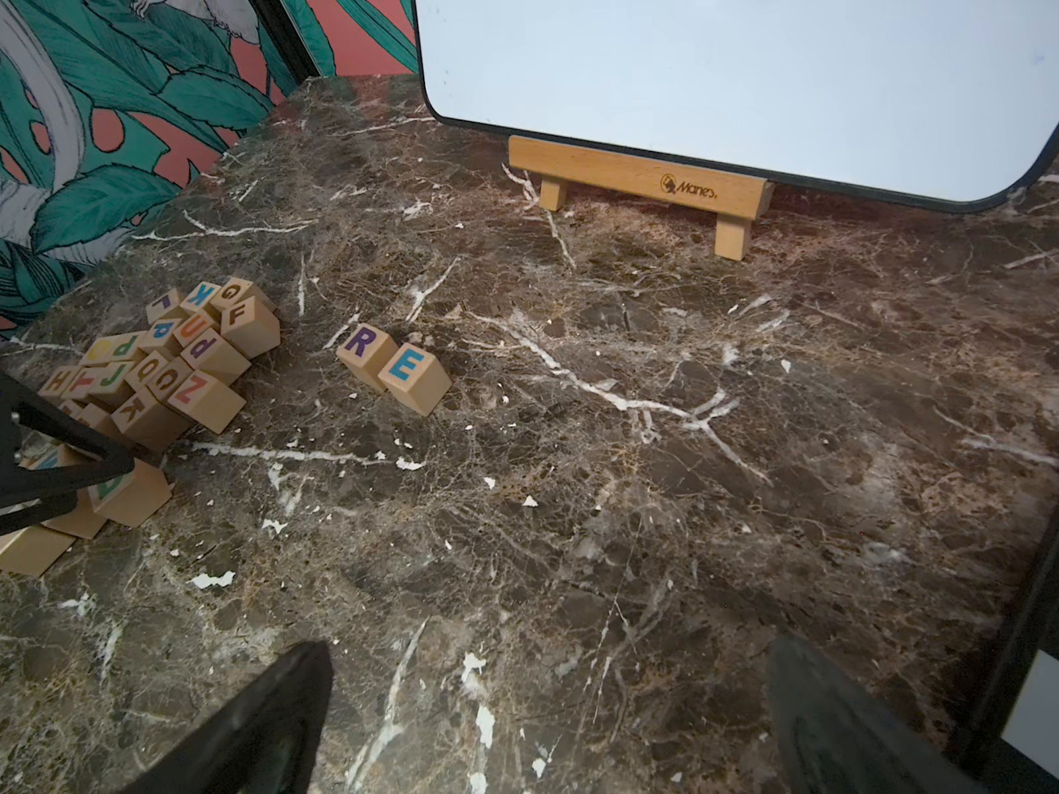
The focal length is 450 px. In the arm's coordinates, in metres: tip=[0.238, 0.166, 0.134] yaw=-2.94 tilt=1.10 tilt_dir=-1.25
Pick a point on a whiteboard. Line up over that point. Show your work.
Whiteboard: at (920, 103)
Spot straight below the gripper: (604, 710)
Offset right in the picture ≈ 0.180 m
Offset up in the picture ≈ 0.227 m
Picture right, in the arm's axes = (cos(yaw), sin(yaw)) = (cos(-2.94), sin(-2.94)) = (-0.980, -0.200)
Picture up, in the arm's axes = (-sin(yaw), cos(yaw)) = (0.200, -0.980)
Move = offset right × picture right + offset up × picture up = 0.180 × (-0.980, -0.200) + 0.227 × (0.200, -0.980) = (-0.131, -0.258) m
Target = tip + move = (0.238, 0.166) + (-0.131, -0.258) = (0.107, -0.092) m
Distance to move = √((-0.131)² + (-0.258)²) = 0.289 m
Lined up before the move (within 0.02 m)? 0.289 ≥ 0.02, so no
